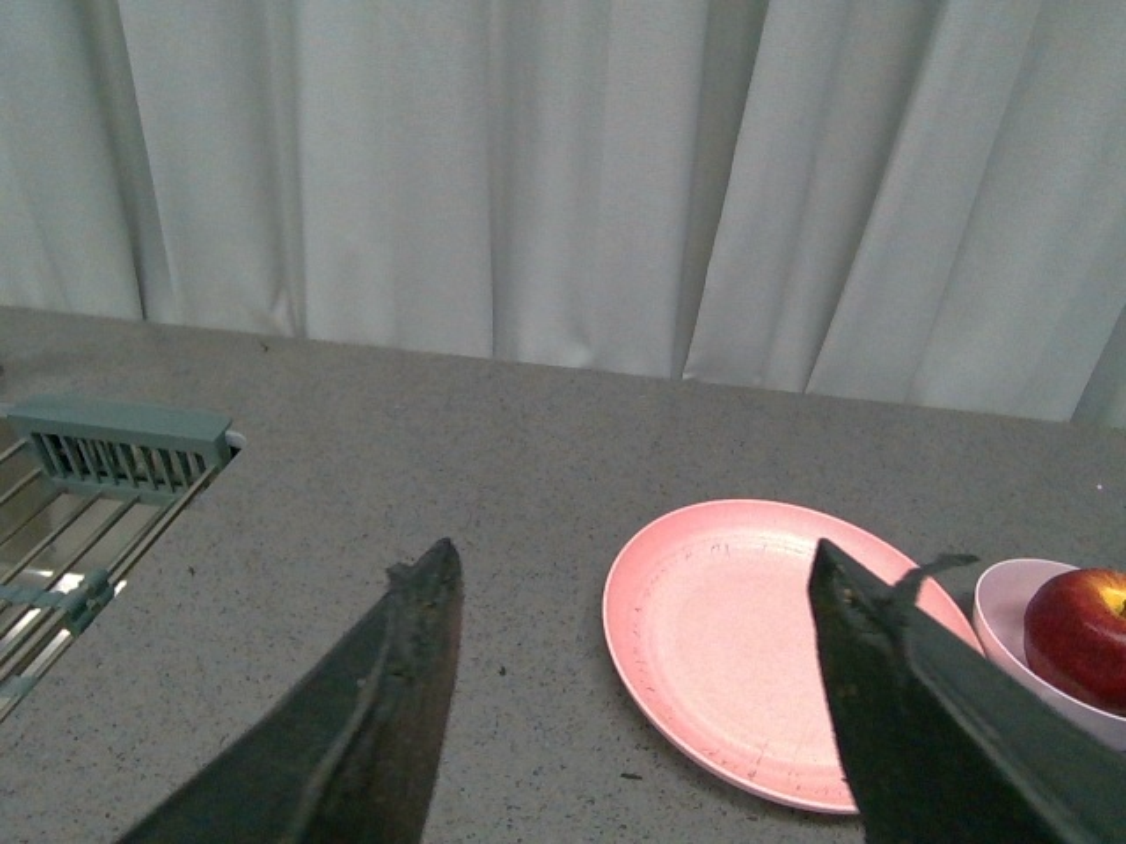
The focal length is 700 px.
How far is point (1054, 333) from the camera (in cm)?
66.9
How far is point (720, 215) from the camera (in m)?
0.663
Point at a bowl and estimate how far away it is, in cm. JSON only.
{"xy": [1007, 588], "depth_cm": 46.0}
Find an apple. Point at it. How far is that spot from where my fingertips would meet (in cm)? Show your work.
Where the fingertips would meet: pixel (633, 559), depth ≈ 10.2 cm
Apple: pixel (1077, 614), depth ≈ 39.7 cm
Ahead = object depth - fingertip depth = 39.7 - 10.2 = 29.5 cm
Right of the fingertips ≈ 28.4 cm
Down from the fingertips ≈ 8.6 cm
Total distance = sqrt(ahead^2 + right^2 + down^2) = sqrt(29.5^2 + 28.4^2 + 8.6^2) = 41.8 cm
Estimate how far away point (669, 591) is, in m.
0.469
